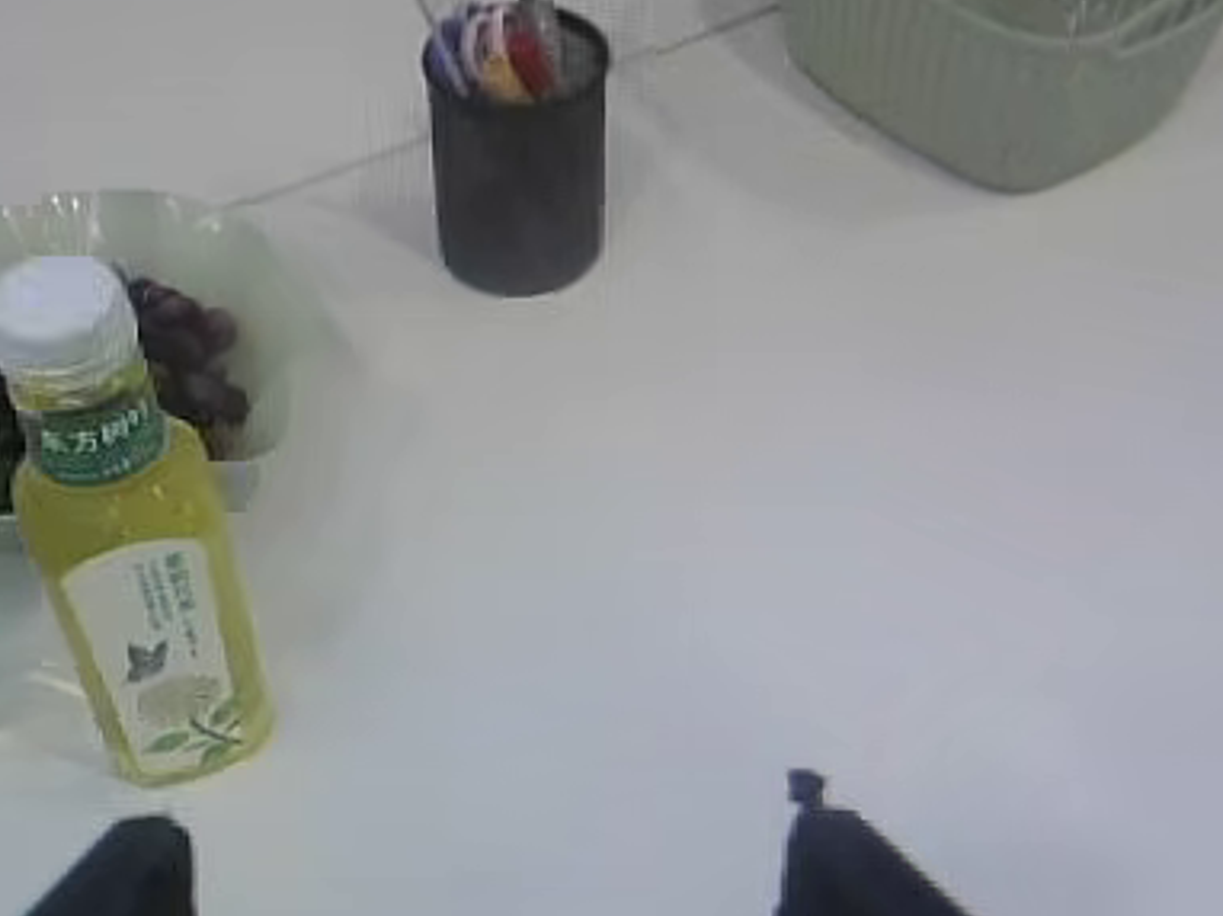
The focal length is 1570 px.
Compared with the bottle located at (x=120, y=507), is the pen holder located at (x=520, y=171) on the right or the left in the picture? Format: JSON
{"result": "right"}
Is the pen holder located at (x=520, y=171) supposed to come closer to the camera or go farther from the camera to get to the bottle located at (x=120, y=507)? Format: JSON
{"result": "closer"}
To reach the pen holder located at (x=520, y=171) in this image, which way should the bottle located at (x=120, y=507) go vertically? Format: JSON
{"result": "up"}
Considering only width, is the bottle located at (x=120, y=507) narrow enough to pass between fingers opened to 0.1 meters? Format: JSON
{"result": true}
